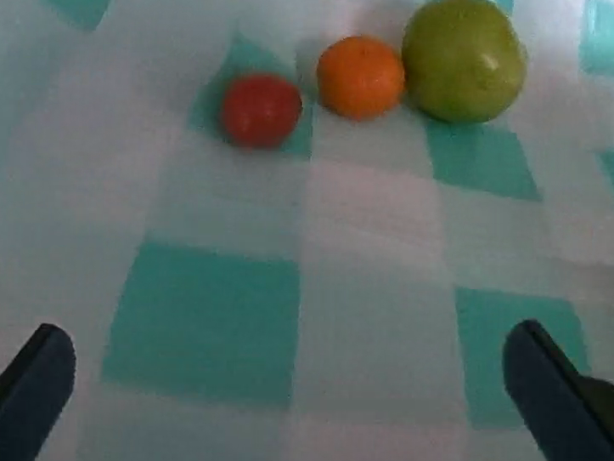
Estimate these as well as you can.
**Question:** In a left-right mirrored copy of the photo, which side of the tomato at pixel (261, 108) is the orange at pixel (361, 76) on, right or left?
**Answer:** left

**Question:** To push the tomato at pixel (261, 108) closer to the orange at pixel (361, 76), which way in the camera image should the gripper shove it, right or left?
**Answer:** right

